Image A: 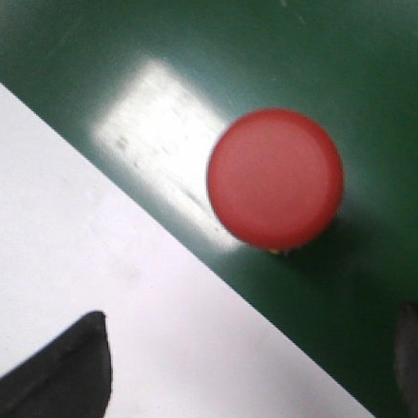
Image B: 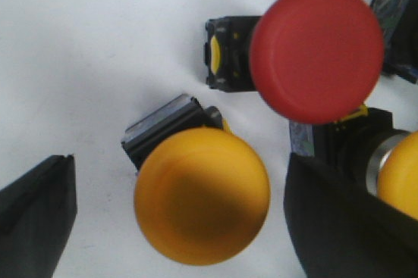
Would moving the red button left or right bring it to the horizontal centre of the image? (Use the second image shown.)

left

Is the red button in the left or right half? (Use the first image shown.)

right

